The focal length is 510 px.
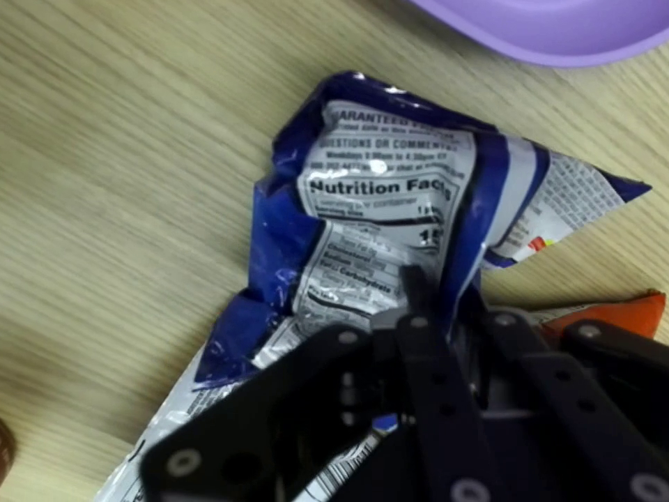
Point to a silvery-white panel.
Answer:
(380, 188)

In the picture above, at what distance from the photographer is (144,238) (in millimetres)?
207

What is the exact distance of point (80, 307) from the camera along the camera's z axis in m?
0.22

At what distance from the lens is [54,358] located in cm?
22.9

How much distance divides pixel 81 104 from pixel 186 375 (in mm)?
113

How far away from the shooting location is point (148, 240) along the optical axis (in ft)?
0.68

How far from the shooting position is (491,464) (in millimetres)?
73

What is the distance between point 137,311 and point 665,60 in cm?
23.4

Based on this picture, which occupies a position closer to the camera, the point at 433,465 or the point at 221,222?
the point at 433,465

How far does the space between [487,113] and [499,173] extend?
0.06 m

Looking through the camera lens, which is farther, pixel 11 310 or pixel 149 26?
pixel 11 310

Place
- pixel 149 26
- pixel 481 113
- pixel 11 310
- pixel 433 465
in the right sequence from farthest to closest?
1. pixel 11 310
2. pixel 481 113
3. pixel 149 26
4. pixel 433 465

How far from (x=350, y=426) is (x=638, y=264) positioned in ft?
0.58

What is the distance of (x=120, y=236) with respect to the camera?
0.674 ft

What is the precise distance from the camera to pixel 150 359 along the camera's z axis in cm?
23.3

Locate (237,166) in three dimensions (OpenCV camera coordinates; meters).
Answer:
(-0.037, -0.033, 0.196)

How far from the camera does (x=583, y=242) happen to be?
0.22 meters

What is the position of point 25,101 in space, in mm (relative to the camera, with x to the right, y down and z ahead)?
(-109, -53, 180)
